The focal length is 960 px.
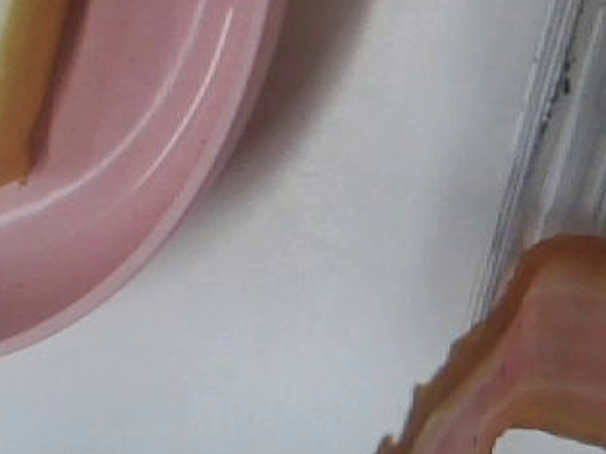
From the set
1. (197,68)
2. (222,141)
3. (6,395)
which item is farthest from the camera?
(6,395)

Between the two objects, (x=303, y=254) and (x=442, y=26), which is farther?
(x=303, y=254)

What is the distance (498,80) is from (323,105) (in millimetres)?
37

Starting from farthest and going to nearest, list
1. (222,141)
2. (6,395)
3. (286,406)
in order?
(6,395) > (286,406) > (222,141)

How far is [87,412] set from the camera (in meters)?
0.24

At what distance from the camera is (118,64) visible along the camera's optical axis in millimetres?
208

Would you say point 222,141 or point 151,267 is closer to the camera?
point 222,141

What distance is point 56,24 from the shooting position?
203 mm

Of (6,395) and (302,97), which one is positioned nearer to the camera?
(302,97)

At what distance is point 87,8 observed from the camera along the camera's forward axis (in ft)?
0.68

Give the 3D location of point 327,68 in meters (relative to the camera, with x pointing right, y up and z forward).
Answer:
(0.005, 0.032, 0.200)

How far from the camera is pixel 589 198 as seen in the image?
18.9 cm

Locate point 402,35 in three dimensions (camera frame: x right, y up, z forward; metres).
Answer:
(0.020, 0.038, 0.194)

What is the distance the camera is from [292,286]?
21.5cm

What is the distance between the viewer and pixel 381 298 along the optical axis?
0.686 ft

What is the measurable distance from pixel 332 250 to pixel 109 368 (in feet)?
0.21

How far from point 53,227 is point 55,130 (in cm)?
2.2

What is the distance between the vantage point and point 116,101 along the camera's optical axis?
0.21 meters

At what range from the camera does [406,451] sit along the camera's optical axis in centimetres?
11.7

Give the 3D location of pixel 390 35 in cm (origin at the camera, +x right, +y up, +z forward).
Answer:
(1.8, 3.8, 19.4)

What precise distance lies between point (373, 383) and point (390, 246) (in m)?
0.03

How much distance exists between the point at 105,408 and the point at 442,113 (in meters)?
0.11

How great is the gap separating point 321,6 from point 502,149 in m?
0.05
